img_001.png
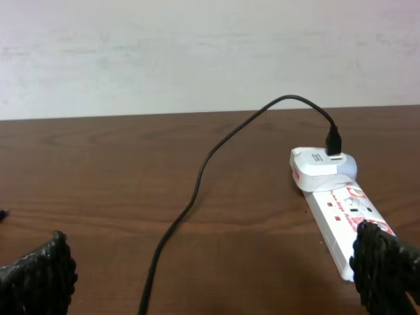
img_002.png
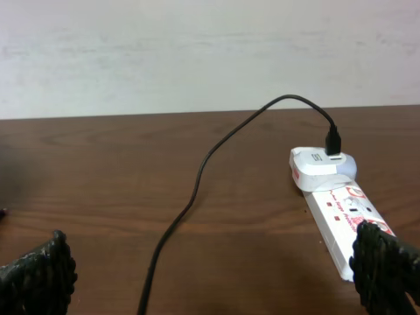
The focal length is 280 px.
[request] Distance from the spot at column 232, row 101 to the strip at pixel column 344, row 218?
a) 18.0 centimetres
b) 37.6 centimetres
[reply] b
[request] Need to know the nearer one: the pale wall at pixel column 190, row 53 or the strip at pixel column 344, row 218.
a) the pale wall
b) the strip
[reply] b
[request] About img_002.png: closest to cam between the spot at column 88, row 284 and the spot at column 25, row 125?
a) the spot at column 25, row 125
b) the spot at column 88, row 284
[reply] b
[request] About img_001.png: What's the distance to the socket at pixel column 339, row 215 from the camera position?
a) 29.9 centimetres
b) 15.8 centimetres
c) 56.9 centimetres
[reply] a
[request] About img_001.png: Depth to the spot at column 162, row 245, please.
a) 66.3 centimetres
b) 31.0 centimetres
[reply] b
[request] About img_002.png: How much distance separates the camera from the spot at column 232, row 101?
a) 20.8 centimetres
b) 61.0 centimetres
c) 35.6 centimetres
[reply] b
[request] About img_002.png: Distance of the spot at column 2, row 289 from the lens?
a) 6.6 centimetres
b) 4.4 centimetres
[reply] a
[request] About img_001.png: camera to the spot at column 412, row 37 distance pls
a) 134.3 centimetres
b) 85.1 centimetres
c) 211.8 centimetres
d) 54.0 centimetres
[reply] d
